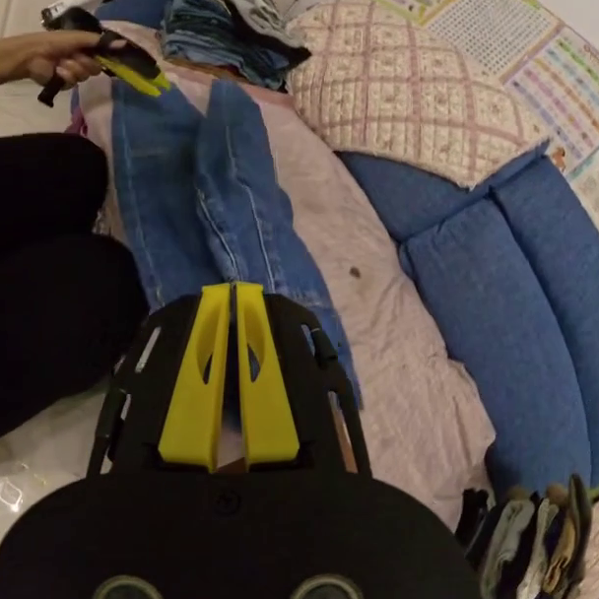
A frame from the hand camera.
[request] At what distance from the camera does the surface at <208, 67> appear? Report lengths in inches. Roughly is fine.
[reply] It's roughly 40 in from the lens.
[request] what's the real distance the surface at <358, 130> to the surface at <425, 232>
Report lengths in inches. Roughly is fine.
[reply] Estimated: 22 in.
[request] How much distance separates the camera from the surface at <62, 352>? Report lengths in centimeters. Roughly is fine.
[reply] 31 cm.
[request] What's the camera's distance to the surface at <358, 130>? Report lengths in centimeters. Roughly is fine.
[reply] That's 115 cm.
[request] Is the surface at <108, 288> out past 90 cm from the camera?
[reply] no
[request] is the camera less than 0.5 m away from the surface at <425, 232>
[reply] no
